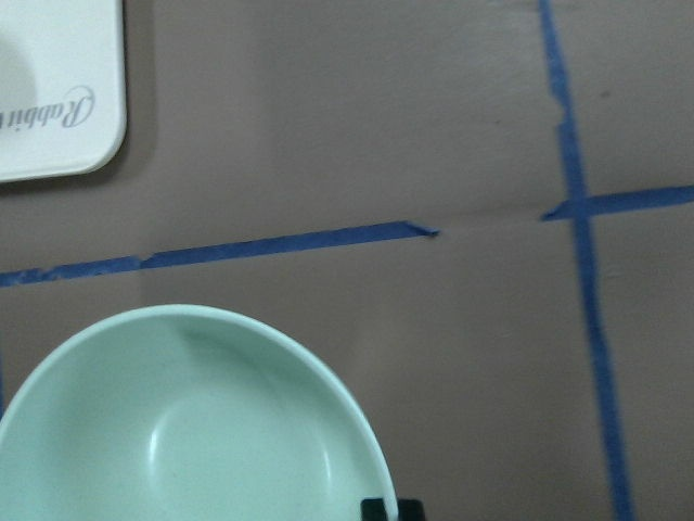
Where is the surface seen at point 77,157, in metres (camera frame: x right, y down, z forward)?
(-0.181, -0.067, 0.335)

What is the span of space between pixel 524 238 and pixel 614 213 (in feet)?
0.151

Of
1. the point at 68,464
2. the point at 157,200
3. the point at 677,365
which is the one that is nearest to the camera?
the point at 68,464

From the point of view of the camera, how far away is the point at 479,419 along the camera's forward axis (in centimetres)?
27.4

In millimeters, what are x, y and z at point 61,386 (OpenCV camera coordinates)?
(-107, 48, 186)

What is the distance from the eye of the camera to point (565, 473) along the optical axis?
0.263m

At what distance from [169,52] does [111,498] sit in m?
0.265

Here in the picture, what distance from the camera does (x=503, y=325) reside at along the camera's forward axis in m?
0.272

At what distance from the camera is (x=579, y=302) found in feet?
0.863

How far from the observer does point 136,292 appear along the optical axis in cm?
33.0

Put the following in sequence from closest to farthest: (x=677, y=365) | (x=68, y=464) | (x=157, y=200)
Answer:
(x=68, y=464) < (x=677, y=365) < (x=157, y=200)

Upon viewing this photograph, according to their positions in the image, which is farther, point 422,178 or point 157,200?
point 157,200

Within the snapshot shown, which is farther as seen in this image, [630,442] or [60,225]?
[60,225]

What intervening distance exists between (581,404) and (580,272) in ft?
0.225

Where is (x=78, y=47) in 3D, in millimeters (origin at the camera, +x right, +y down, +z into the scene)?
(-183, -143, 339)

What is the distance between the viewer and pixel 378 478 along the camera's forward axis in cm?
17.3

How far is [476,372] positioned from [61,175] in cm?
29.7

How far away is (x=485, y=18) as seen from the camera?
0.279 metres

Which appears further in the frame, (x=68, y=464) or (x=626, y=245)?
(x=626, y=245)

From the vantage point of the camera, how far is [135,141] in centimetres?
33.2

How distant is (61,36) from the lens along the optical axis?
343mm

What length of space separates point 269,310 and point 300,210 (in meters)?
0.064

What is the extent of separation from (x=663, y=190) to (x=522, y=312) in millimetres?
94
